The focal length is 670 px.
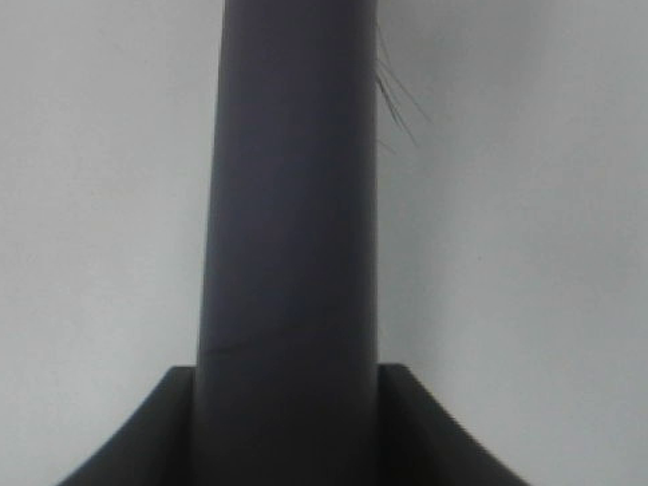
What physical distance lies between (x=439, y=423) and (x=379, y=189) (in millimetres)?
166

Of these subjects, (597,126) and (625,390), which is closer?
(597,126)

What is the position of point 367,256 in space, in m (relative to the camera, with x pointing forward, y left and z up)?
(0.116, -0.007, -0.002)

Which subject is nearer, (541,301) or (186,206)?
(186,206)

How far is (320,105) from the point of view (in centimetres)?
11.5

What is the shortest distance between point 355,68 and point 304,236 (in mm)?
34

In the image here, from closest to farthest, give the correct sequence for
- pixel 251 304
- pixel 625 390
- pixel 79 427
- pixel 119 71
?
pixel 251 304 → pixel 119 71 → pixel 79 427 → pixel 625 390

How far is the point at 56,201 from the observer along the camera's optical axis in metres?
0.241

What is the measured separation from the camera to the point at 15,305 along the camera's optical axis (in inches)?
9.70

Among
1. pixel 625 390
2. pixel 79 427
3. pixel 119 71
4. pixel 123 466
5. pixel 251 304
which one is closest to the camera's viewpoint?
pixel 123 466

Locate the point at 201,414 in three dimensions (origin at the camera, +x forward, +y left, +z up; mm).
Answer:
(105, 19, -27)

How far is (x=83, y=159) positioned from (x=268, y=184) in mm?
151

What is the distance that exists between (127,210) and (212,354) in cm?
15.2

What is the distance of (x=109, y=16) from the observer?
23.2cm

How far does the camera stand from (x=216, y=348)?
10.7 centimetres

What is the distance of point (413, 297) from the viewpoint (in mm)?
265

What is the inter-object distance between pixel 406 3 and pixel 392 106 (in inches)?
1.44

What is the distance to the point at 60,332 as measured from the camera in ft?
0.821

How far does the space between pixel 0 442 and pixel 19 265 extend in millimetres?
71

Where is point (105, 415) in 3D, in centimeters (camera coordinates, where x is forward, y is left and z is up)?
(25.8, 8.5, -6.7)

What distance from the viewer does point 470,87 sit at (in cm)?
25.3

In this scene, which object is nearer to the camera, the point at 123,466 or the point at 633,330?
the point at 123,466

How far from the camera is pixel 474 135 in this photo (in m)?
0.256
